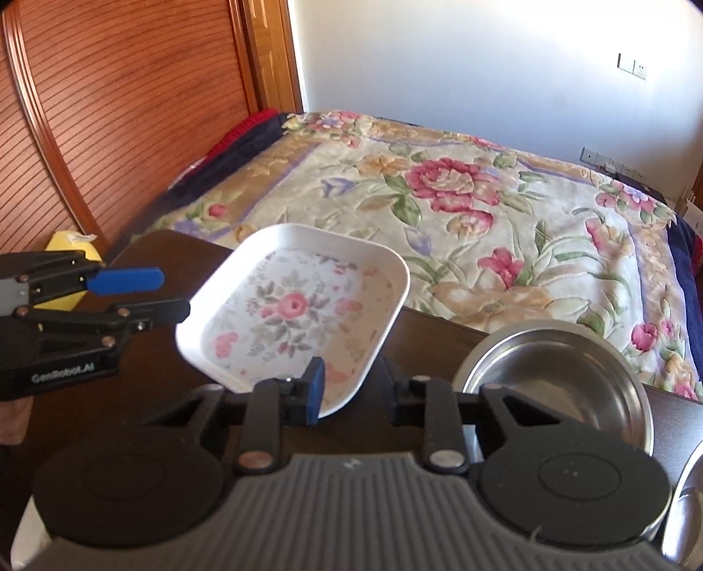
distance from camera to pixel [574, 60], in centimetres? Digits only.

99.1

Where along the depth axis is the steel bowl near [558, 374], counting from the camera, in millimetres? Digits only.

161

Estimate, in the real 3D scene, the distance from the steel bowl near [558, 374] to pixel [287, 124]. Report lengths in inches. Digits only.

44.7

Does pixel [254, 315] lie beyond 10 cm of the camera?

Yes.

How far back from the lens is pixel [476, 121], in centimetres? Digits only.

151.6

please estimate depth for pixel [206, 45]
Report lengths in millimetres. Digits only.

679

